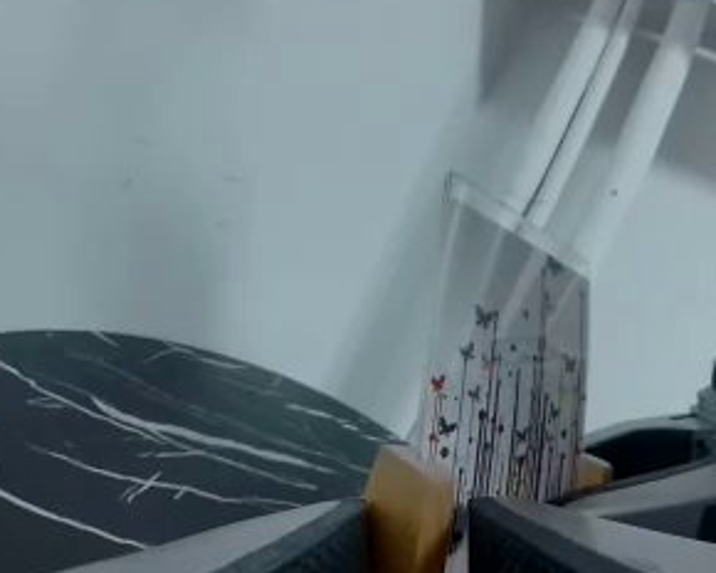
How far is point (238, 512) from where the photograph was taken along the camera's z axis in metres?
0.333

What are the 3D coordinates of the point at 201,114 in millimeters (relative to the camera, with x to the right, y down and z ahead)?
(-234, -254, 522)

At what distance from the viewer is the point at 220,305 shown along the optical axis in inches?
27.10

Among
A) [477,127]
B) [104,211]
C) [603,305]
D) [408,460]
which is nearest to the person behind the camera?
[408,460]

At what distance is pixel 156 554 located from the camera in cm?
6.6

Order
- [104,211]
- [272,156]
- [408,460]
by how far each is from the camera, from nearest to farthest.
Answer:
[408,460] → [104,211] → [272,156]

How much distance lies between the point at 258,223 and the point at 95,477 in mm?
490

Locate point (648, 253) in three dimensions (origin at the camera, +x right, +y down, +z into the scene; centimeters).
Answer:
(70.7, -9.6, 75.9)

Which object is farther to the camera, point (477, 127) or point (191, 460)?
point (477, 127)

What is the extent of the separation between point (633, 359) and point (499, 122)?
2.491 ft

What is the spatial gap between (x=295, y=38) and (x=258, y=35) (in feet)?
0.231

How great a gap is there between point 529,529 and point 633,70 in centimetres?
102.3

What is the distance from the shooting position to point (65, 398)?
0.364 m

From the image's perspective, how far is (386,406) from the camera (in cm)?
85.9

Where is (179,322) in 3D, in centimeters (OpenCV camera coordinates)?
(-31.6, 5.9, 63.4)

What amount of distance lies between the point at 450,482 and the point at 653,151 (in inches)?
34.43

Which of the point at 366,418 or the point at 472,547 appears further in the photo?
the point at 366,418

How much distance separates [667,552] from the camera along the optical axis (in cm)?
4.9

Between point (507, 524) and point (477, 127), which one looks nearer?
point (507, 524)

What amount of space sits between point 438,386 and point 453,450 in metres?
0.021

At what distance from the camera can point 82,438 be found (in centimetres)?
32.7

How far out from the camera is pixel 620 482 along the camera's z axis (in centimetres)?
10.6

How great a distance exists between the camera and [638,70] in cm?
67.3
